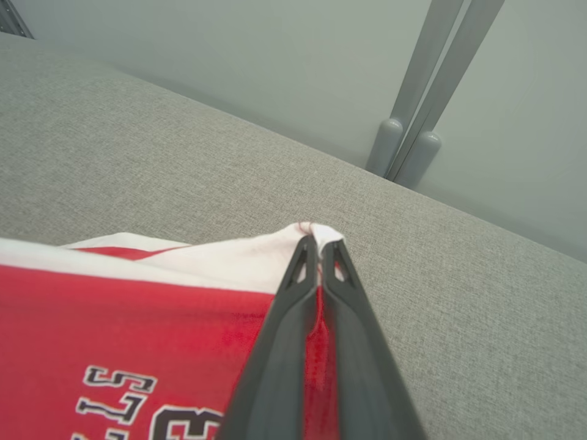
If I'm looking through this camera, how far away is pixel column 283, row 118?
Roughly 24.3 inches

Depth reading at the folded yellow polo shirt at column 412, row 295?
No folded yellow polo shirt visible

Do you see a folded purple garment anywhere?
No

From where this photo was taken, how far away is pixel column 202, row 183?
Roughly 9.6 inches

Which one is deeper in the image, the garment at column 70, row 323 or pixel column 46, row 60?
Pixel column 46, row 60

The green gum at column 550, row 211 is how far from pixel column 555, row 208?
Not in this picture

